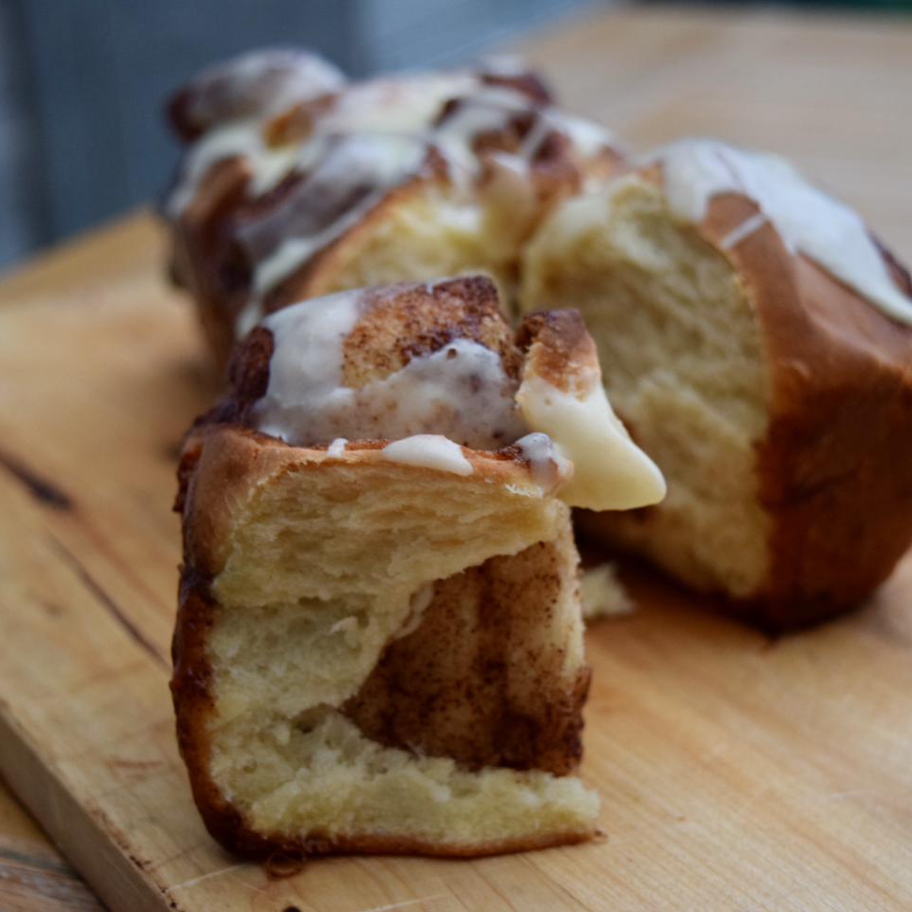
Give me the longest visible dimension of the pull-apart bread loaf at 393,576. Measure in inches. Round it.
3 inches

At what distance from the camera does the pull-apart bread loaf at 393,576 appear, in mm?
265 millimetres

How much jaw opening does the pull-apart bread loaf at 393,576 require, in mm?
55 millimetres

